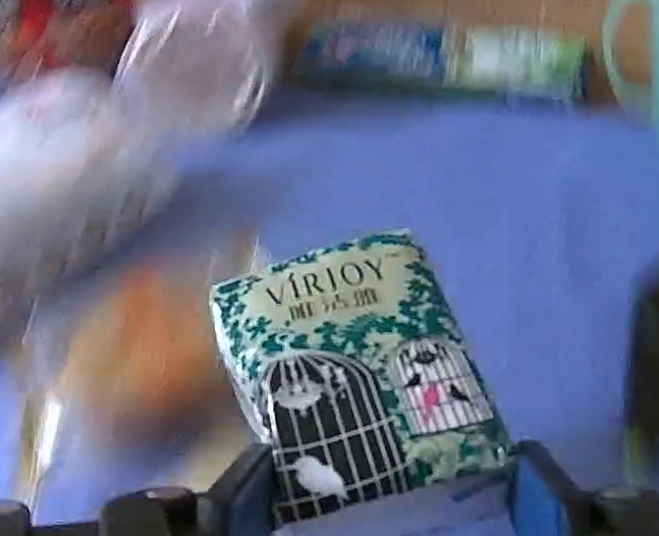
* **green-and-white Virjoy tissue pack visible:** Yes.
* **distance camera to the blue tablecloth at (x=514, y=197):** 345 mm.
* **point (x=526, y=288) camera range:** 283 mm.
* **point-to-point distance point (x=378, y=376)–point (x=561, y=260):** 179 mm.
